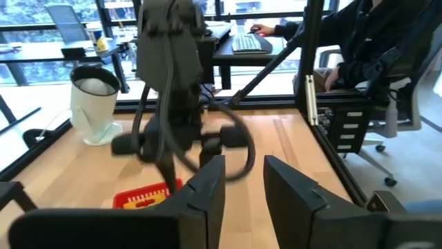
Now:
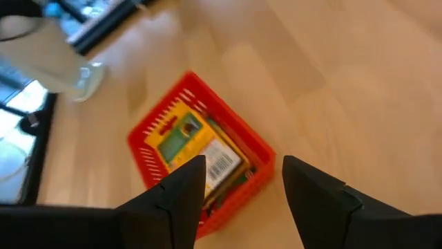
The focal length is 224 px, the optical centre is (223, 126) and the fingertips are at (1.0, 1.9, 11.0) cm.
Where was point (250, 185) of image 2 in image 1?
out of view
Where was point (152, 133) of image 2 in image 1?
[132, 202]
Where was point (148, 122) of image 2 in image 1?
[135, 195]
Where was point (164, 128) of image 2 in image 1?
[141, 203]
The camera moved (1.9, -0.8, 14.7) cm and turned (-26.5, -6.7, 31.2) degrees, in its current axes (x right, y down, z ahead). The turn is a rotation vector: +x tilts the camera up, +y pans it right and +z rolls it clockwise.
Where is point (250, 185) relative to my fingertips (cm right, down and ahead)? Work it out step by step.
In image 1: out of view, so can't triangulate
Depth ≈ 19.4 cm
Right of the camera = (x - centre x) * depth / focal length = (250 - 223) * 19.4 / 224 = 2.3 cm
Down from the camera = (y - centre y) * depth / focal length = (185 - 126) * 19.4 / 224 = 5.1 cm
From the fingertips = (right, down, depth) - fingertips = (2.3, 5.1, 19.4) - (1.0, 1.9, 11.0) = (1.3, 3.2, 8.4) cm
Between the fingers? no
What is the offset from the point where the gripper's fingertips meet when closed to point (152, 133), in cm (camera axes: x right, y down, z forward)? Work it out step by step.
In image 1: (132, 202)
Lens distortion: small
Corrected for the turn = (132, 202) rotated by (26.5, 6.7, -31.2) degrees = (187, 125)
Disparity in x = 187 - 152 = 35 px
Pixels from centre = 187 - 223 = -36 px
Depth = (focal length * move right - pixels from centre * move ahead) / disparity = (224 * 1.9 - (-36) * 14.7) / 35 = (425.6 - (-529.2)) / 35 = 954.8 / 35 = 27.3 cm
Right of the camera = (x - centre x) * depth / focal length = (152 - 223) * 27.3 / 224 = -8.7 cm
Down from the camera = (y - centre y) * depth / focal length = (133 - 126) * 27.3 / 224 = 0.9 cm
From the fingertips = (right, down, depth) - fingertips = (-8.7, 0.9, 27.3) - (1.0, 1.9, 11.0) = (-9.7, -1.0, 16.3) cm
Between the fingers? no
